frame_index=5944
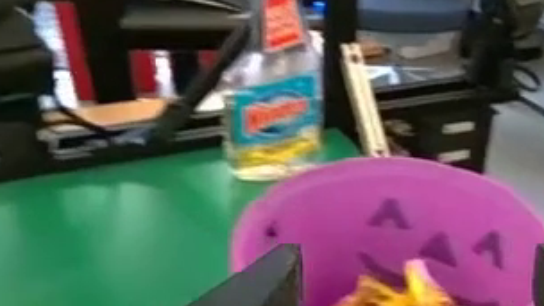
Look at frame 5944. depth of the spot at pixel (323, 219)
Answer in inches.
The spot at pixel (323, 219) is at a depth of 15.4in.
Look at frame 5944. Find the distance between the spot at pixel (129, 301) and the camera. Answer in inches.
Measured from the camera, the spot at pixel (129, 301) is 18.5in away.
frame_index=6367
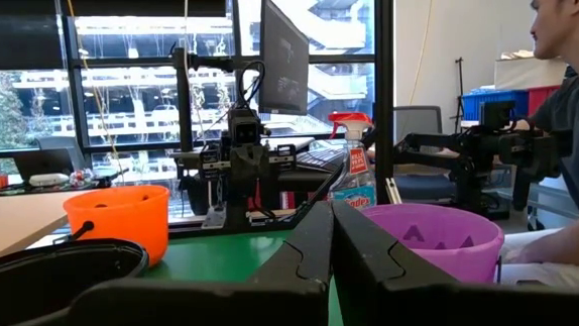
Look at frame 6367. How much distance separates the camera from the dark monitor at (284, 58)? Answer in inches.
The dark monitor at (284, 58) is at a depth of 46.8in.
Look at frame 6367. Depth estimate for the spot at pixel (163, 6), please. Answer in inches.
Relative to the camera, the spot at pixel (163, 6) sits at a depth of 125.0in.
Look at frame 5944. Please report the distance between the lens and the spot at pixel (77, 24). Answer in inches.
The spot at pixel (77, 24) appears at a camera distance of 38.0in.
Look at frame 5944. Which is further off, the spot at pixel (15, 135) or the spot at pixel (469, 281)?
Between the spot at pixel (15, 135) and the spot at pixel (469, 281), the one lying at greater depth is the spot at pixel (15, 135).
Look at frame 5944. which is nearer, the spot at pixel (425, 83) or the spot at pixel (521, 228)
When the spot at pixel (425, 83) and the spot at pixel (521, 228) are compared by distance to the camera, the closer is the spot at pixel (521, 228).
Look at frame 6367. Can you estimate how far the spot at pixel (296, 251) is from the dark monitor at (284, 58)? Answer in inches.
The distance from the dark monitor at (284, 58) to the spot at pixel (296, 251) is 46.8in.
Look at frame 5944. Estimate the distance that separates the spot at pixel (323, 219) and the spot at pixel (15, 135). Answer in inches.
Measured point to point, the spot at pixel (323, 219) and the spot at pixel (15, 135) are 15.2in apart.
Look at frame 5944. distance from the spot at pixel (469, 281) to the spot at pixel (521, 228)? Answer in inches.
Going straight from the spot at pixel (469, 281) to the spot at pixel (521, 228) covers 2.6in.
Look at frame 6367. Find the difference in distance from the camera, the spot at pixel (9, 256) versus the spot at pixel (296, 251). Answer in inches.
With the spot at pixel (296, 251) set to zero depth, the spot at pixel (9, 256) sits at 10.7in.
